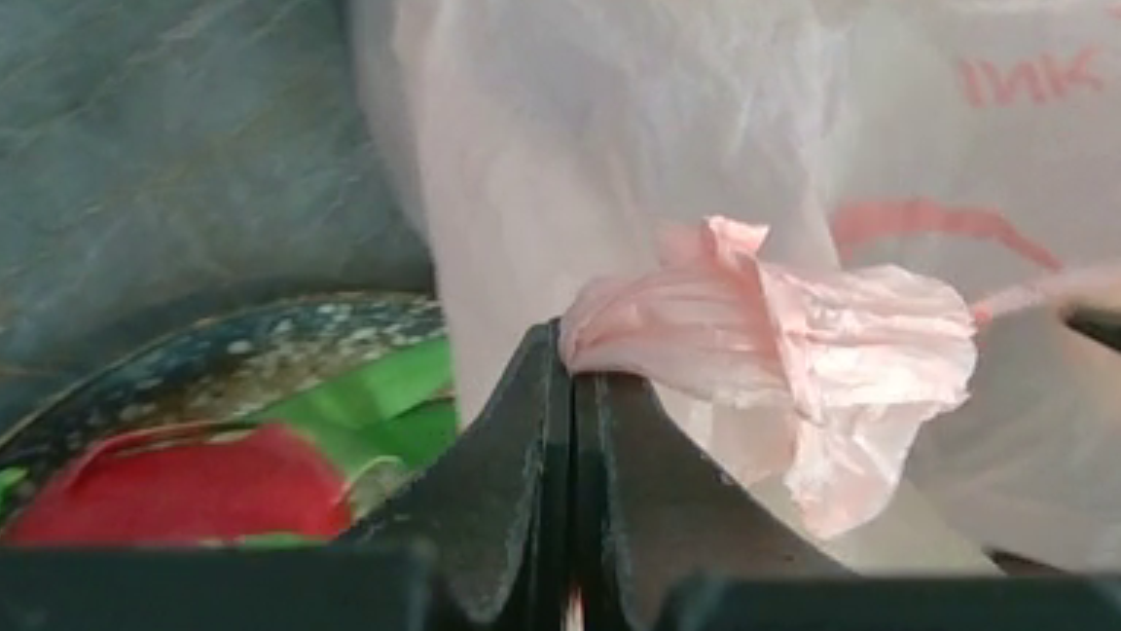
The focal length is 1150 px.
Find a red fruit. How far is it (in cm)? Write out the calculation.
Location: (147, 486)
Endpoints: (42, 492), (340, 477)
Apparent span = sqrt((340 - 42)**2 + (492 - 477)**2) = 298 px
Real span ~ 6.7 cm
Depth = focal length * real span / apparent span = 1150 * 6.7 / 298 = 25.9 cm
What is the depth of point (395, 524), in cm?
8.5
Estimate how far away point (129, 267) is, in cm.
31.9
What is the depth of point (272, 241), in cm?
34.1
